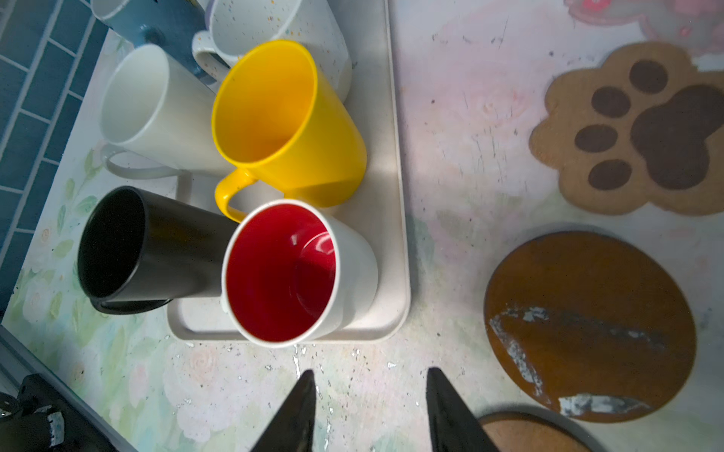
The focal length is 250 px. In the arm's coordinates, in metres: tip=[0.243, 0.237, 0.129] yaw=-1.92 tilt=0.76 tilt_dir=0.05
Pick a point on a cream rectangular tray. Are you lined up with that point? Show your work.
Cream rectangular tray: at (380, 117)
Where the gripper would land if lowered vertically: (417, 334)
Gap right in the picture ~ -0.028 m
Gap up in the picture ~ 0.188 m
Picture right, in the arm's axes = (cos(yaw), sin(yaw)) = (cos(-1.92), sin(-1.92)) = (-0.342, -0.940)
Picture up, in the arm's axes = (-sin(yaw), cos(yaw)) = (0.940, -0.342)
Move = gap right * picture right + gap up * picture up = -0.028 * (-0.342, -0.940) + 0.188 * (0.940, -0.342) = (0.186, -0.038) m
Target = tip + move = (0.243, 0.237) + (0.186, -0.038) = (0.429, 0.199) m
Distance to move = sqrt(0.186**2 + (-0.038)**2) = 0.190 m
Lined up (within 0.02 m)? 0.190 >= 0.02, so no
